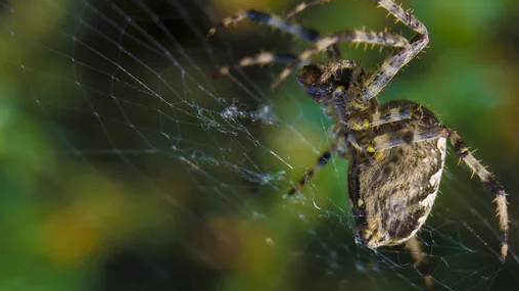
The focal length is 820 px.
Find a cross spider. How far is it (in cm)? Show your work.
Pixel: (376, 127)
Edges: (300, 4), (503, 259)
Size in the image = √((503 − 300)² + (259 − 4)²) = 326 px
Physical size ≈ 2.9 cm
Depth = focal length × physical size / size in the image = 820 × 2.9 / 326 = 7.3 cm
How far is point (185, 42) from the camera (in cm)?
10.1
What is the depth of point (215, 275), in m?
0.099
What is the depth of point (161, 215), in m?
0.099
